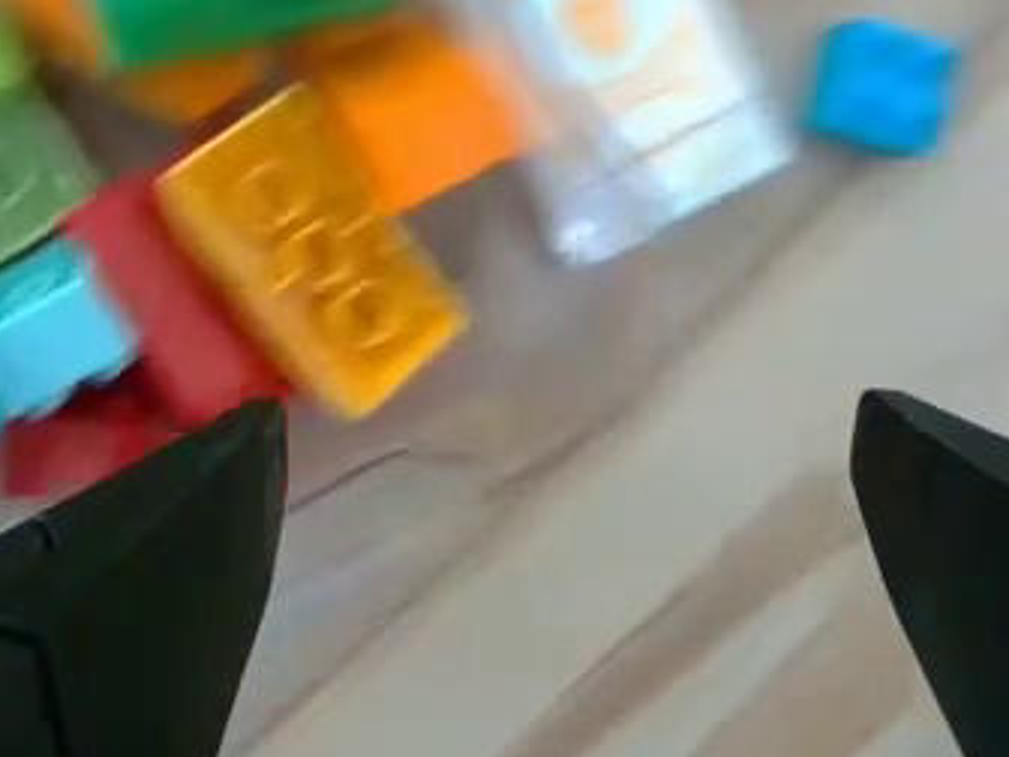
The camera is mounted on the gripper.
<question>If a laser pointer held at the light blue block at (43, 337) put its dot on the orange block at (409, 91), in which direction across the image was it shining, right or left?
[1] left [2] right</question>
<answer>2</answer>
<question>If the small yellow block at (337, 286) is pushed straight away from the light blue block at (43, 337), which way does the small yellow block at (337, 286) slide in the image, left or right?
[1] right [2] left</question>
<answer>1</answer>
